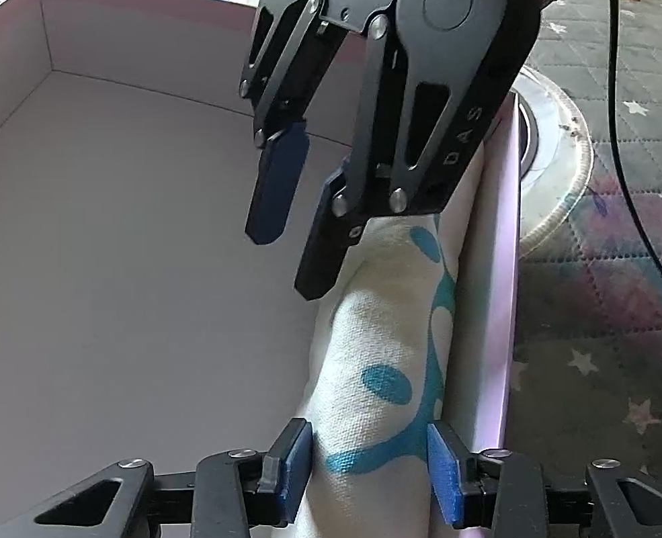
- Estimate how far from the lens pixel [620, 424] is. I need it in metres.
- Estimated at 0.24 m.
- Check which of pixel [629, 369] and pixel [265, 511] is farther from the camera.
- Pixel [629, 369], it's more distant.
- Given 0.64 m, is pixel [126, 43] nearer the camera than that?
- yes
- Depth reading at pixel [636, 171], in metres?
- 0.35 m or so.
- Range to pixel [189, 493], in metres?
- That's 0.09 m.
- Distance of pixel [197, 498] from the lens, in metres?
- It's roughly 0.08 m from the lens.
